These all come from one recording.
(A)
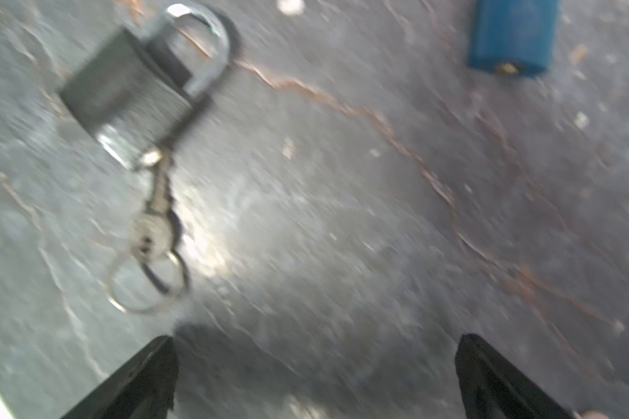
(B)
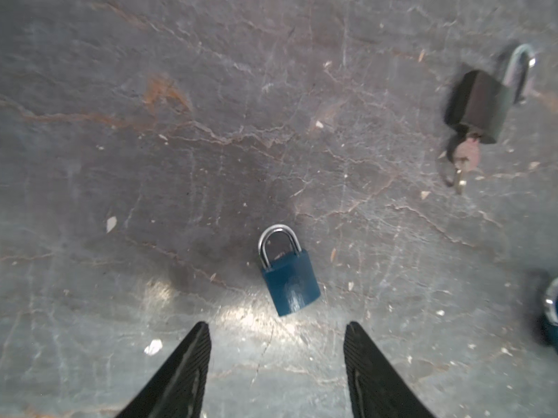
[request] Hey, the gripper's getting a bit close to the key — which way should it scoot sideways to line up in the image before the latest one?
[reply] Left
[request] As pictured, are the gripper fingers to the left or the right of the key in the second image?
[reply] Left
